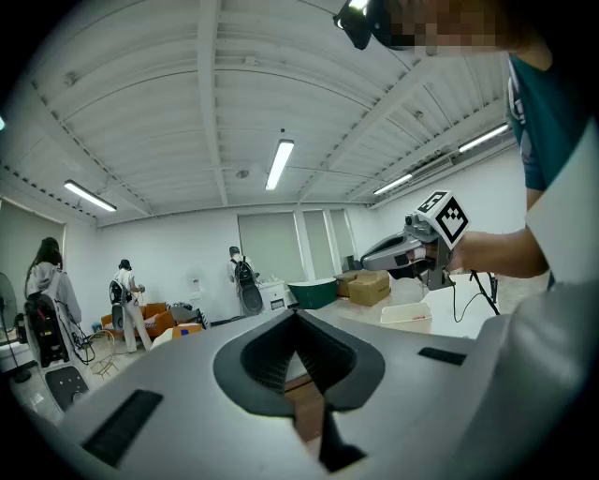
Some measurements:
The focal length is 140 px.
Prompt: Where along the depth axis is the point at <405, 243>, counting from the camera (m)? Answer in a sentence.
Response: The point at <405, 243> lies at roughly 0.20 m from the camera.

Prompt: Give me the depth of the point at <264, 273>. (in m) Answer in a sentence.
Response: The depth of the point at <264, 273> is 3.57 m.

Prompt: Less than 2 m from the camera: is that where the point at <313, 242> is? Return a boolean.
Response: false

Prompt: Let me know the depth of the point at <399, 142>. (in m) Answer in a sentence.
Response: The z-distance from the camera to the point at <399, 142> is 2.06 m.

